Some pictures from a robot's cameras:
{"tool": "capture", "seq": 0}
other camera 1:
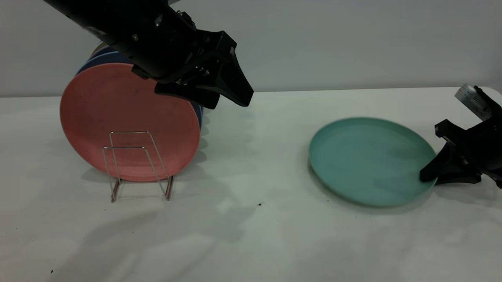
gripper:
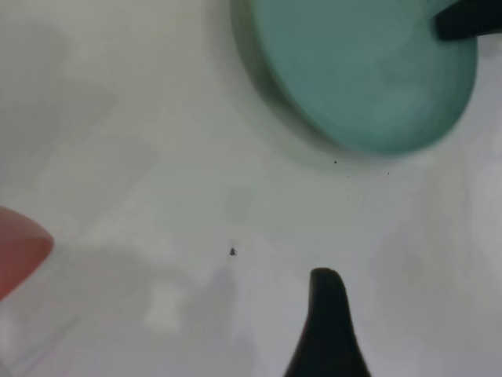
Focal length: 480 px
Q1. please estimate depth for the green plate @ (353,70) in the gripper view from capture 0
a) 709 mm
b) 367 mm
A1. b

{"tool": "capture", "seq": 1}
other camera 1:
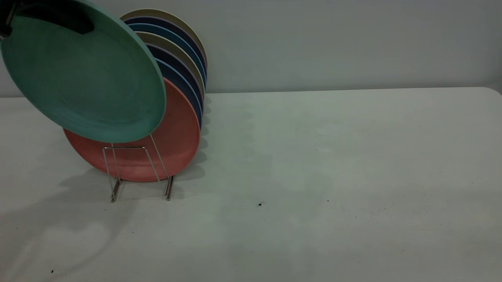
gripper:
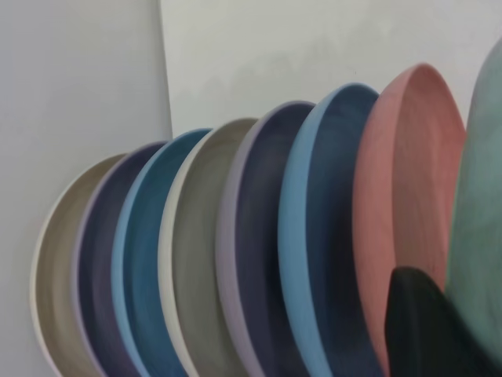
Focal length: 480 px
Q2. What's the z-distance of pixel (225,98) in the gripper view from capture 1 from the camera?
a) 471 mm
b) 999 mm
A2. a

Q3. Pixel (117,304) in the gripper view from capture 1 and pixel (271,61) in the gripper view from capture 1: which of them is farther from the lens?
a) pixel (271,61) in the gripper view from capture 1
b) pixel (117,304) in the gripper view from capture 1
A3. a

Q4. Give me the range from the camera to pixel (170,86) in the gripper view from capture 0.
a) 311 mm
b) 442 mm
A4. a

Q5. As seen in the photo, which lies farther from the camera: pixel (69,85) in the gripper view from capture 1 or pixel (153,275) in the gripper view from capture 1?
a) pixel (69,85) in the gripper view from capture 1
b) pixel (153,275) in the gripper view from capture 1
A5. a

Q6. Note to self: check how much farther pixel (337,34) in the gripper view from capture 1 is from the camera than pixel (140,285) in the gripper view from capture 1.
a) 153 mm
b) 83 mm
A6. a

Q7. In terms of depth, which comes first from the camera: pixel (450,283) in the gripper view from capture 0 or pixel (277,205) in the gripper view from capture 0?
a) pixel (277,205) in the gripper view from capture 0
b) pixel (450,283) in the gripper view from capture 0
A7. a

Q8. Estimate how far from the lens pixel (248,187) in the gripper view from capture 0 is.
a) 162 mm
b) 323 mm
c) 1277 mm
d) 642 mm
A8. b

